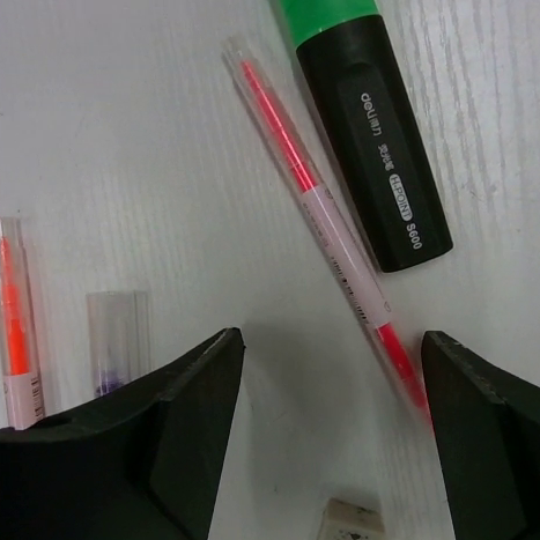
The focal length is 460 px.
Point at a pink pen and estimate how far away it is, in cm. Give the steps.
Location: (348, 260)
Opposite edges: (317, 237), (345, 222)
Size in pixels = √((345 − 317)² + (237 − 222)²) = 32 px
Real size ≈ 1.0 cm
Distance = focal length × real size / size in pixels = 460 × 1.0 / 32 = 14.4 cm
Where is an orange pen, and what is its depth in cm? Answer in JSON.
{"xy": [14, 318], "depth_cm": 15.2}
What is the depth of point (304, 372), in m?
0.154
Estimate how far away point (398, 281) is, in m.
0.150
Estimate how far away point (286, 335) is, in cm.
15.3
